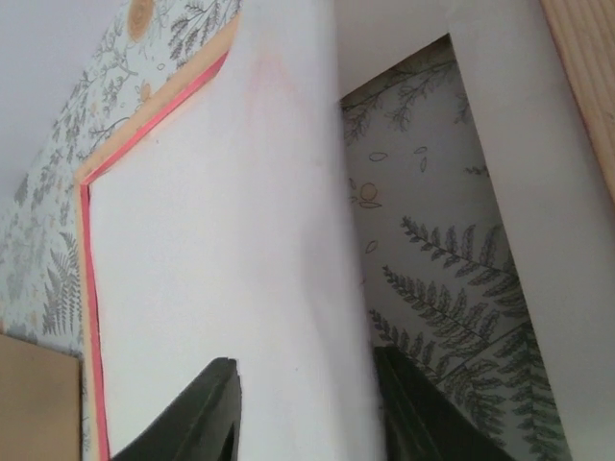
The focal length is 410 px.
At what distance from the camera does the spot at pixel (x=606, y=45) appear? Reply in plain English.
Seen from the camera, the spot at pixel (x=606, y=45) lies at a depth of 10.8 cm.
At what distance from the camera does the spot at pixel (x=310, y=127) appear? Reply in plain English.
Seen from the camera, the spot at pixel (x=310, y=127) lies at a depth of 17.4 cm.
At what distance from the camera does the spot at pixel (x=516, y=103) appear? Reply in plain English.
Seen from the camera, the spot at pixel (x=516, y=103) lies at a depth of 13.1 cm.
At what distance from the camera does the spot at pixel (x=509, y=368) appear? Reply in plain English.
Seen from the camera, the spot at pixel (x=509, y=368) lies at a depth of 12.9 cm.
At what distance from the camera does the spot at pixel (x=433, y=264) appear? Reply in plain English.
Seen from the camera, the spot at pixel (x=433, y=264) lies at a depth of 14.6 cm.
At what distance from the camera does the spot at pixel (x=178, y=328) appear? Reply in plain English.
Seen from the camera, the spot at pixel (x=178, y=328) lies at a depth of 23.6 cm.
